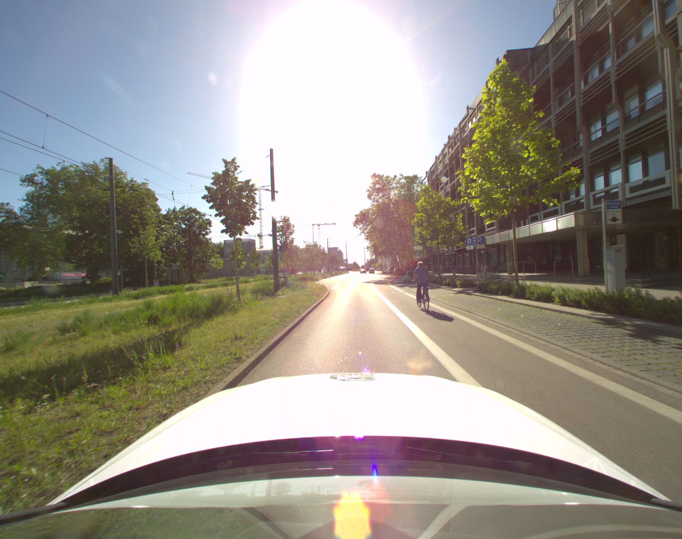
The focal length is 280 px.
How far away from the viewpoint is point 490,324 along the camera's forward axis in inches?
283

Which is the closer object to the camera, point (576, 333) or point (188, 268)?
point (576, 333)

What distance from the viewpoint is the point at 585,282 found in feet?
44.7

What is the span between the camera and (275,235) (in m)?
19.2

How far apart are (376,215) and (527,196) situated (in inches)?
1309

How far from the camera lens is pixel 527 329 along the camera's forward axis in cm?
630

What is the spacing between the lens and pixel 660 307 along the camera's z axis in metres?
5.96

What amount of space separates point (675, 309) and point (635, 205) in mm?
15548

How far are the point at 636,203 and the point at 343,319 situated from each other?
19.0m

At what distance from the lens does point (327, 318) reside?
346 inches

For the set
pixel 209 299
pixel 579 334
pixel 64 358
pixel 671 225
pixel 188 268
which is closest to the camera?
pixel 64 358

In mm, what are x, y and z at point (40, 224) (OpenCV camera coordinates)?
(-46106, -6824, 43809)

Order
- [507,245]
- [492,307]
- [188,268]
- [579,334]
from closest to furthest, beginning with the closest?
[579,334], [492,307], [507,245], [188,268]

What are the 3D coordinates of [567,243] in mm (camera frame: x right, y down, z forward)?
(19143, -2143, 22795)

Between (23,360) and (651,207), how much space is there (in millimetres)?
25738

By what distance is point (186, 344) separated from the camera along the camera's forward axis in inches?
227

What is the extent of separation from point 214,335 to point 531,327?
7350 millimetres

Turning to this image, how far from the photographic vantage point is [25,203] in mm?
43766

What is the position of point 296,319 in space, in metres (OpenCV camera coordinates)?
(-1.30, 1.44, 8.15)

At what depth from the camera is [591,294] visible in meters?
7.42

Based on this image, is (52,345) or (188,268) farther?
(188,268)

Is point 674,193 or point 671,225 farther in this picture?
point 671,225

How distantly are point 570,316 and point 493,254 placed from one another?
2414cm
